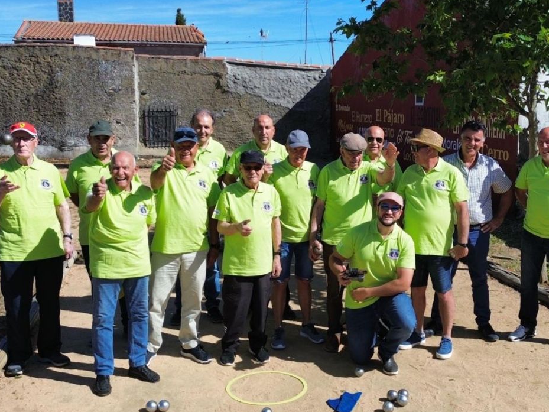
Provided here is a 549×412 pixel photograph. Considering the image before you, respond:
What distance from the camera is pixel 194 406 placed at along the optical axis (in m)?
4.40

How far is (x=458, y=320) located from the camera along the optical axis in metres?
6.02

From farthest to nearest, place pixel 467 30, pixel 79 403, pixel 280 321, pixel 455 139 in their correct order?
pixel 455 139 → pixel 467 30 → pixel 280 321 → pixel 79 403

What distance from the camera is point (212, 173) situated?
16.7 ft

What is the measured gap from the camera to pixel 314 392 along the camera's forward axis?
4602mm

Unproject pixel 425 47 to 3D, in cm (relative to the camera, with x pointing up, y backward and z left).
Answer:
(181, -695, -172)

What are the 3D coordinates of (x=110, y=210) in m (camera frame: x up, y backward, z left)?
(-0.03, -4.49, 1.19)

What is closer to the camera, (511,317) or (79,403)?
(79,403)

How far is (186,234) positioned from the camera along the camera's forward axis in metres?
4.86

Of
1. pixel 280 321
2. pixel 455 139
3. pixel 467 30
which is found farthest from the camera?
pixel 455 139

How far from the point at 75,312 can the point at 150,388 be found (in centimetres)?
204

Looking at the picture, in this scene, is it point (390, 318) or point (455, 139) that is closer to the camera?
point (390, 318)

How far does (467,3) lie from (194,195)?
377 centimetres

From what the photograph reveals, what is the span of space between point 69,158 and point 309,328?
11.9 meters

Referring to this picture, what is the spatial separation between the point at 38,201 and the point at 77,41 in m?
17.5

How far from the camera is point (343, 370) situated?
194 inches

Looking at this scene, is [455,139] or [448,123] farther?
[455,139]

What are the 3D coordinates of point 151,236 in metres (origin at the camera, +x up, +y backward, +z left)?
(-0.46, -9.39, 1.88)

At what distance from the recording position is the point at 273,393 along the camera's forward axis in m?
4.59

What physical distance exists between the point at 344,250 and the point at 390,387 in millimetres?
1093

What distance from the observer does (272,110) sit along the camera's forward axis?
54.5 feet

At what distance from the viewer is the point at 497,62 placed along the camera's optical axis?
5.22m

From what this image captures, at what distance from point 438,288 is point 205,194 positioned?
2.13m
